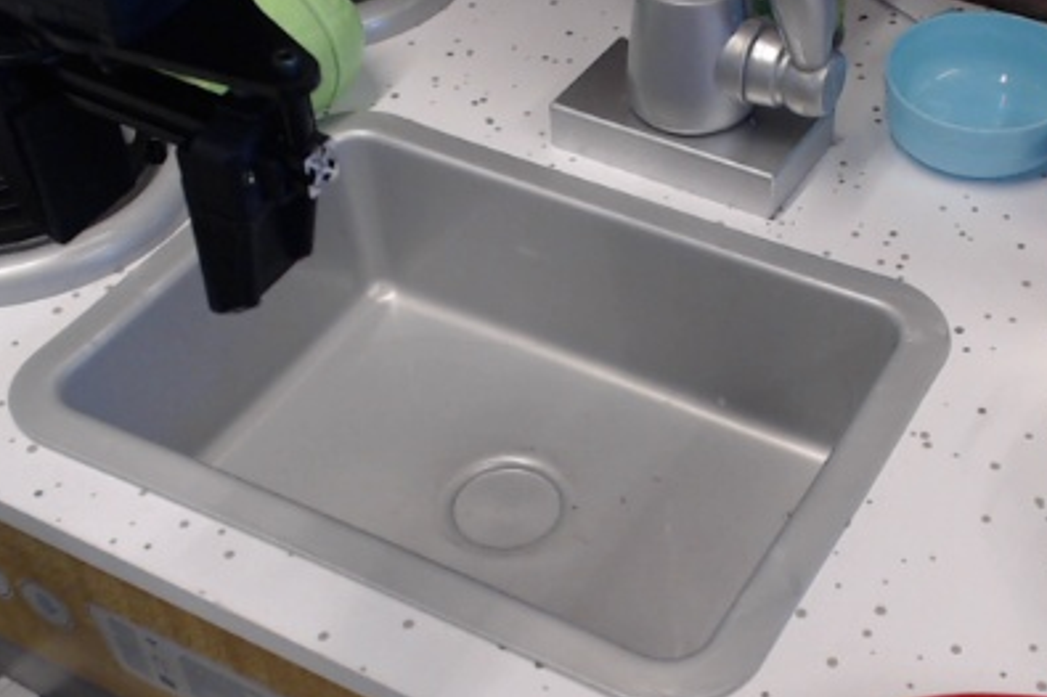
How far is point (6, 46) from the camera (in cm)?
34.8
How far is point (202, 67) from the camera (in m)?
0.317
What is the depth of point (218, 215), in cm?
33.6
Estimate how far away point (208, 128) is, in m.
0.327
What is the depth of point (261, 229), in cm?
35.7
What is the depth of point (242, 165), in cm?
32.6
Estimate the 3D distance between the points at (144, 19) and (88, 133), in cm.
6.7
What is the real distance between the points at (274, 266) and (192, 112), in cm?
4.4
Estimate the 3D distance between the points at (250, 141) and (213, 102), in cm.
2.0
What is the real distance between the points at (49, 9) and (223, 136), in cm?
4.2
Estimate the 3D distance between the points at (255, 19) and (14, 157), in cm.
7.4
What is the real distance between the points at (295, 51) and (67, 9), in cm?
4.5
